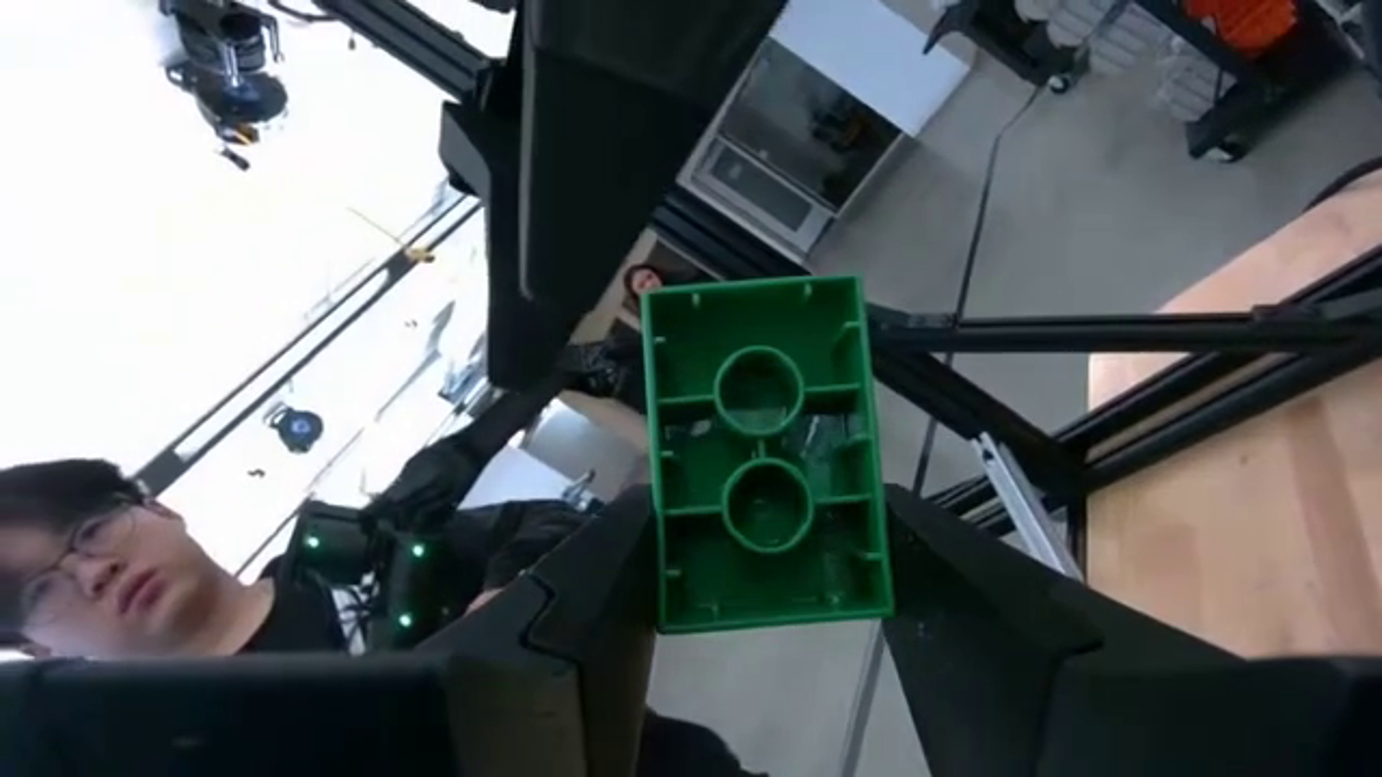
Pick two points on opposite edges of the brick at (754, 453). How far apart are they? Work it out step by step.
True size ≈ 3.1 cm
Opposite edges: (651, 462), (877, 444)
Apparent size = √((877 − 651)² + (462 − 444)²) = 227 px
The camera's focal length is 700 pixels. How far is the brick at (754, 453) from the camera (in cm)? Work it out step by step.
Depth = focal length × true size ÷ apparent size = 700 × 3.1 ÷ 227 = 9.6 cm
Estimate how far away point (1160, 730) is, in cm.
4.6
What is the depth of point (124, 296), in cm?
244.8
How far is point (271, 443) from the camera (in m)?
3.181
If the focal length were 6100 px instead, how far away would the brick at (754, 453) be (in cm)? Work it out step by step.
Depth = focal length × true size ÷ apparent size = 6100 × 3.1 ÷ 227 = 83.3 cm
